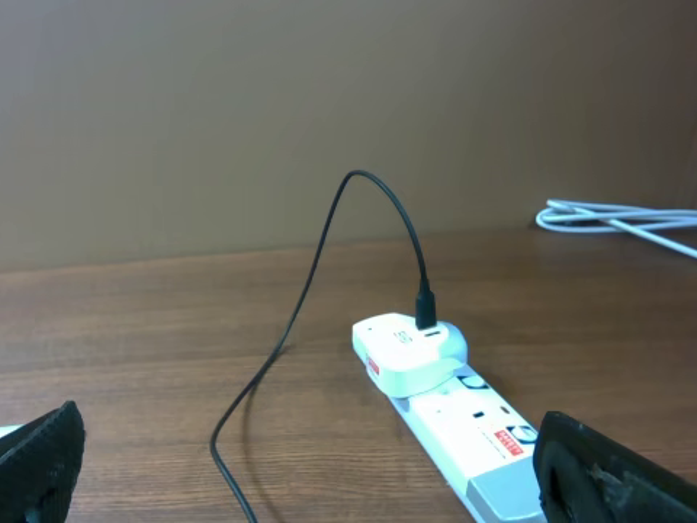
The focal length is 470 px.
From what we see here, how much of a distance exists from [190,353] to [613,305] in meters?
0.401

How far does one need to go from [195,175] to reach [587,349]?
466 millimetres

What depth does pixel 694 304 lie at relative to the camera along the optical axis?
0.462 m

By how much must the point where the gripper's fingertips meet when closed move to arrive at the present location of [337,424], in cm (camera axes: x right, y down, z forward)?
(0.0, 8.4, 24.9)

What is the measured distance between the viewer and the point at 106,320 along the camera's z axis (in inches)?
19.19

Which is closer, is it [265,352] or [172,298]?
[265,352]

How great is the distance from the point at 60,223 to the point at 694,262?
29.81 inches

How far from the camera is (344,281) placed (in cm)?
53.8

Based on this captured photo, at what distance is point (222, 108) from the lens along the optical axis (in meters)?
0.548

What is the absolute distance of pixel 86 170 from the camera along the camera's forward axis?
56.6 centimetres

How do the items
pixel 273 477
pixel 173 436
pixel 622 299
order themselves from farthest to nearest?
pixel 622 299
pixel 173 436
pixel 273 477

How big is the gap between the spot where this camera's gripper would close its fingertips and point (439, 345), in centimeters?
24.4

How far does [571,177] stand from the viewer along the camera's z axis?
62.4 centimetres

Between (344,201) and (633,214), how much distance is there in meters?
0.360

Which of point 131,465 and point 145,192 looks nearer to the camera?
point 131,465

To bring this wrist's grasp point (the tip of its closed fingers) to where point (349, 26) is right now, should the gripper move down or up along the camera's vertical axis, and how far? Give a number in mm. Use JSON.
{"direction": "up", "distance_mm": 295}

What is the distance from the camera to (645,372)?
381 millimetres

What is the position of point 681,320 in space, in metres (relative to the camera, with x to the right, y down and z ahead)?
(0.294, 0.052, 0.440)

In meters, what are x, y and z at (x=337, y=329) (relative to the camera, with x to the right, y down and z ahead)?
(-0.011, 0.065, 0.454)

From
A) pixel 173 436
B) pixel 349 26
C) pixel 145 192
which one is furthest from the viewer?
pixel 145 192

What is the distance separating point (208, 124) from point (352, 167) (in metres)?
0.184

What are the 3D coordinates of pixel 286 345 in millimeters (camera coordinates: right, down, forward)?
(-58, 77, 433)

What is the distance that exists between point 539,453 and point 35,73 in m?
0.631

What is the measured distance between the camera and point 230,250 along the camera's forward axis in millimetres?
630

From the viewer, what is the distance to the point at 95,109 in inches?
21.08

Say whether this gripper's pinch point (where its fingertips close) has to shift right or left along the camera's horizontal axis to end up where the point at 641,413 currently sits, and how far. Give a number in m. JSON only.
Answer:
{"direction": "right", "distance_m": 0.211}
